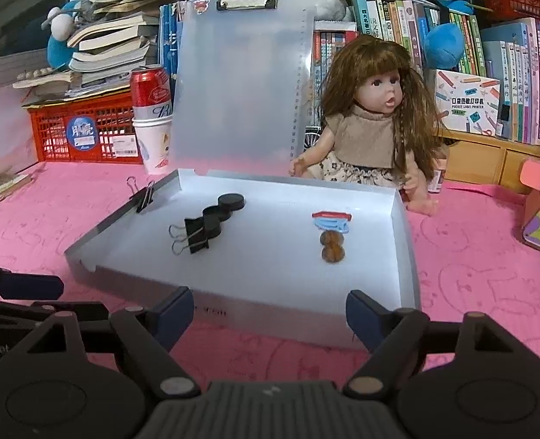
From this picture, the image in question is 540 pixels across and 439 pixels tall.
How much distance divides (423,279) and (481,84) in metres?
0.352

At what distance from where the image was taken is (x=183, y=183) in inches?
17.37

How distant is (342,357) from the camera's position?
204mm

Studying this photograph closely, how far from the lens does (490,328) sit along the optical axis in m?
0.072

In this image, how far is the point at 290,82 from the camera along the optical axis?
1.471 ft

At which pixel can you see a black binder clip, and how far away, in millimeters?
[199, 234], 312 millimeters

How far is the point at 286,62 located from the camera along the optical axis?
44.5 cm

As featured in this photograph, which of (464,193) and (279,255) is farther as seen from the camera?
(464,193)

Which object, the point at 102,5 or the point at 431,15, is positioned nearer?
the point at 431,15

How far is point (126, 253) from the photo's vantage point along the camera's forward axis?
0.309 meters

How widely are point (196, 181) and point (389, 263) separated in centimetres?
27.5

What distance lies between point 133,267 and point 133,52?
15.83 inches

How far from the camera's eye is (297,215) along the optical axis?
37.7 cm

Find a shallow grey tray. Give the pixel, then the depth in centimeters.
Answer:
(233,308), 21.5 centimeters

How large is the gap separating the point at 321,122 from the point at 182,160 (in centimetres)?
22.7

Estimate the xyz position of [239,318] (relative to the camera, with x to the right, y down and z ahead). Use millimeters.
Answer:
(-21, 70, 219)

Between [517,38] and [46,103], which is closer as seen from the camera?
[517,38]

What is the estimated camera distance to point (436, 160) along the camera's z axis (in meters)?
0.409

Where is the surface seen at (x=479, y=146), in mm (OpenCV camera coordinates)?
(336, -117, 433)
